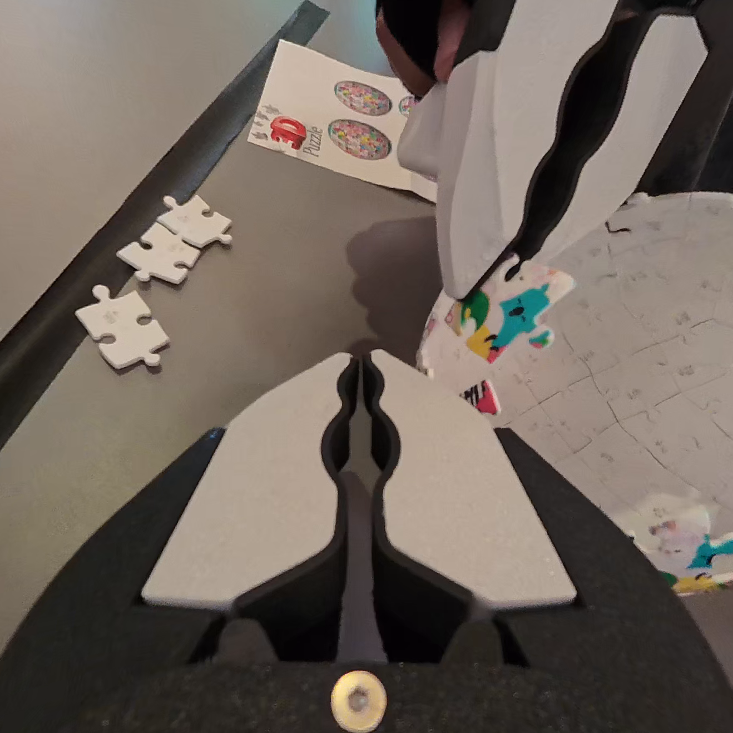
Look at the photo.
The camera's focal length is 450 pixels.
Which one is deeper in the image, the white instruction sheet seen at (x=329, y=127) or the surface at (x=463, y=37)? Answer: the white instruction sheet seen at (x=329, y=127)
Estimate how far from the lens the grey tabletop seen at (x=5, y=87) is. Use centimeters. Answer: 23.6 centimeters
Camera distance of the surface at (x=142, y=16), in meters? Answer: 0.315 meters
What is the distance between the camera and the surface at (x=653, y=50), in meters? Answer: 0.118 meters
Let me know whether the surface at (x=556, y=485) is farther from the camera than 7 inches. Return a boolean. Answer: false
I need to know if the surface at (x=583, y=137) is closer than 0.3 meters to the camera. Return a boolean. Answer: true
